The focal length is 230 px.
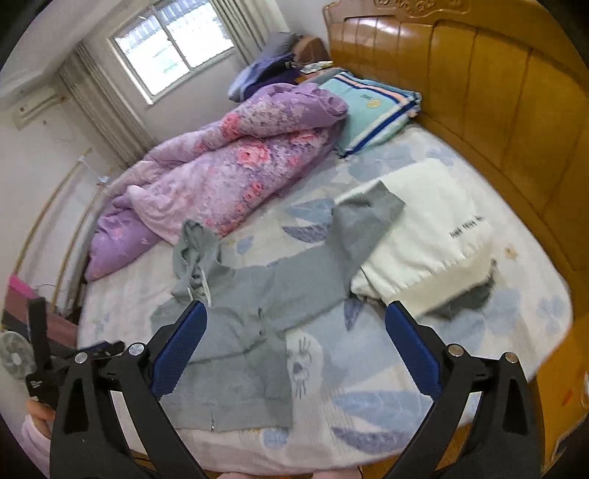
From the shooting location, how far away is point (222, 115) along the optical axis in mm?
2618

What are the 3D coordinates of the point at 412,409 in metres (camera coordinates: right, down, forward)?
(0.225, 0.325, 0.303)

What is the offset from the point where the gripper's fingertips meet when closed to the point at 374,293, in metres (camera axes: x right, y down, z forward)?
(0.155, 0.067, 0.288)

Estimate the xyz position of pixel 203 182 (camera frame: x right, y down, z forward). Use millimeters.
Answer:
(-337, -214, 778)

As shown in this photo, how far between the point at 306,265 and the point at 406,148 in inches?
20.36

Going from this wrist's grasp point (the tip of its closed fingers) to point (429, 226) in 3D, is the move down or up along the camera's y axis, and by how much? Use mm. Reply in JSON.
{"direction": "up", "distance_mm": 63}

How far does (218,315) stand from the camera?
1.893ft

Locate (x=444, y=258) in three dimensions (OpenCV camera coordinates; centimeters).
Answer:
(26.6, 3.3, 34.1)

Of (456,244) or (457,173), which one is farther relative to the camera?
(457,173)

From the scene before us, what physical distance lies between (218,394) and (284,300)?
30.1 centimetres

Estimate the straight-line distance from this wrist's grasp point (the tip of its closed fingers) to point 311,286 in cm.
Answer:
42.0

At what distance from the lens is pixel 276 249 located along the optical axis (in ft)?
2.13

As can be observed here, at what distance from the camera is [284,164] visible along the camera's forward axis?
2.253ft

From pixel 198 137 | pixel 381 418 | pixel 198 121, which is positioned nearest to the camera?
pixel 381 418

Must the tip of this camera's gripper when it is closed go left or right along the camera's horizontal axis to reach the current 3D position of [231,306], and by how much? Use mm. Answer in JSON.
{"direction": "left", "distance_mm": 173}

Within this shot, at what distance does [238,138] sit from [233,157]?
94mm

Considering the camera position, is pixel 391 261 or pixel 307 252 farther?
pixel 307 252

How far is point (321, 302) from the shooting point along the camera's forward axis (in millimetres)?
507

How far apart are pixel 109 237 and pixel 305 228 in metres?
1.15

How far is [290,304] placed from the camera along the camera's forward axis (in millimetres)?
531

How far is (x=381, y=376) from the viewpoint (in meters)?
0.37

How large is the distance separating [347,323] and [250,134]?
64.4 centimetres

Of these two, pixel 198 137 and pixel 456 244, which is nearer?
pixel 456 244

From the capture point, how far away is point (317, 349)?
0.45m

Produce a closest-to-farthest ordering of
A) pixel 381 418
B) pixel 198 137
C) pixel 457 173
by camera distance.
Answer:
pixel 381 418, pixel 457 173, pixel 198 137

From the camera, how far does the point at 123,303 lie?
0.77 m

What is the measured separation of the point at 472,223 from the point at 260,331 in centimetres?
51.0
